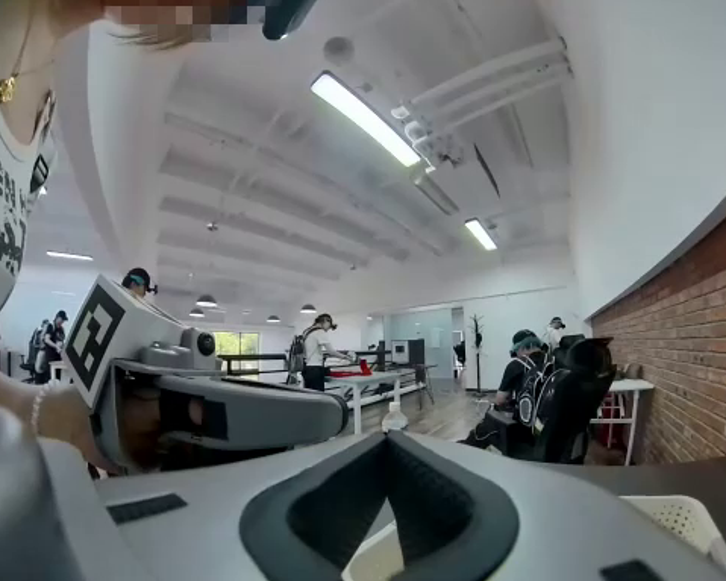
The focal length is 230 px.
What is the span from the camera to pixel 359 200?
12.176ft

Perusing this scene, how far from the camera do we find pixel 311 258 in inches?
228.05

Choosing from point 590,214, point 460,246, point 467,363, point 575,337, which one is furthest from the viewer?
point 460,246

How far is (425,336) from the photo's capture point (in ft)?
16.85

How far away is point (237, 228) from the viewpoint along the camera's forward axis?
4.25 meters

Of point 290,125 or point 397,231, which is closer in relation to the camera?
point 290,125

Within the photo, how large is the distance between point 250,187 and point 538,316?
5.59m

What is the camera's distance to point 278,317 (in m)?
5.64

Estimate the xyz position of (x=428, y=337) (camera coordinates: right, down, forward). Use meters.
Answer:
(1.514, 1.084, 5.090)

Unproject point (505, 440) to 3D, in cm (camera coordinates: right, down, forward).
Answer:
(84.2, 88.4, 102.9)

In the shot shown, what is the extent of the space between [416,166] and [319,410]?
2637 mm

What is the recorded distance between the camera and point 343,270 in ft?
22.85

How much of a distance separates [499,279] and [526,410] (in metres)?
3.92

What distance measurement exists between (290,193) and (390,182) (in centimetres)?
167.2

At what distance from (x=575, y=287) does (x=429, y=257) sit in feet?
10.78

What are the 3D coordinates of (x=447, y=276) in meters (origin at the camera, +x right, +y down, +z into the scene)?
(1.974, -0.347, 5.139)

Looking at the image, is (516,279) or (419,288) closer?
(516,279)

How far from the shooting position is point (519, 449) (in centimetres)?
95.8

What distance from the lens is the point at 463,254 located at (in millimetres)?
5010

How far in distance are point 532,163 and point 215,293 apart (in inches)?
283.29

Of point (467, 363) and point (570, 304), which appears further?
point (467, 363)

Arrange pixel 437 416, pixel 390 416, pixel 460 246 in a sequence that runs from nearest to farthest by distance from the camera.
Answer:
pixel 390 416, pixel 437 416, pixel 460 246

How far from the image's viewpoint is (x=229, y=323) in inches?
220.36
